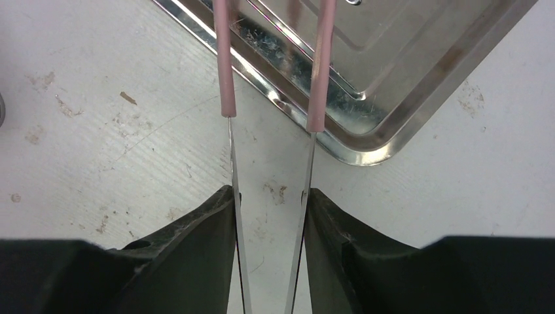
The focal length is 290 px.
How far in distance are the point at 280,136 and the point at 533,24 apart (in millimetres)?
199

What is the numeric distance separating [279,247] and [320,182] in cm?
6.1

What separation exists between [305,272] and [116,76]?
20.2 centimetres

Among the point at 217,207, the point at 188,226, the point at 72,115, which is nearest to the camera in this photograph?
the point at 188,226

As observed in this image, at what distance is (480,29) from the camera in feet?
0.643

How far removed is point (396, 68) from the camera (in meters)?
0.201

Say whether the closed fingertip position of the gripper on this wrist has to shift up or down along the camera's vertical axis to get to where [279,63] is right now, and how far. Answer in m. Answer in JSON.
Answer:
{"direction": "up", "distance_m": 0.081}

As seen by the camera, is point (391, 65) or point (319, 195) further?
point (391, 65)

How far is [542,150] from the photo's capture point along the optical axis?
0.224 m

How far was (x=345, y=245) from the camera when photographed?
0.071 meters

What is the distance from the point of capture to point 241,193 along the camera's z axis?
21.2 centimetres

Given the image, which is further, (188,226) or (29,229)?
(29,229)

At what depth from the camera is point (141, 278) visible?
47 mm

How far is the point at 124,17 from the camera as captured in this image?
7.14 inches

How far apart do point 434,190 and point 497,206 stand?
5.8 cm

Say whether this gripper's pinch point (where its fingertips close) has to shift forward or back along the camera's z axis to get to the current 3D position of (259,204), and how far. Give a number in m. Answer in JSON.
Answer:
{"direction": "forward", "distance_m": 0.066}

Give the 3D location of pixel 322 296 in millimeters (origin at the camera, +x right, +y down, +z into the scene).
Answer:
(15, 45, 91)

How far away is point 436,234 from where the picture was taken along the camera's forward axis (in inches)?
9.16

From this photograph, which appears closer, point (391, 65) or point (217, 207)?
point (217, 207)

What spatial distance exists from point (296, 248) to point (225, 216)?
0.430 feet

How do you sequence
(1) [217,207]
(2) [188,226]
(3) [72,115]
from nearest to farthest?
(2) [188,226], (1) [217,207], (3) [72,115]

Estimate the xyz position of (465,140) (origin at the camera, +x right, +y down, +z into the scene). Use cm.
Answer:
(14.6, -1.2, 21.7)

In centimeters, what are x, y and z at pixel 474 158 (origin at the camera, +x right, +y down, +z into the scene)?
(15.6, 0.2, 22.1)

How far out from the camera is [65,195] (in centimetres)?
20.3

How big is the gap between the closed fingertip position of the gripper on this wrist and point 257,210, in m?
0.072

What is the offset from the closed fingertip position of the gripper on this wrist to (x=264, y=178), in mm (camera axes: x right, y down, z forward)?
(-5, -2, 62)

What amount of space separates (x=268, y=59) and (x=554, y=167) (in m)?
0.246
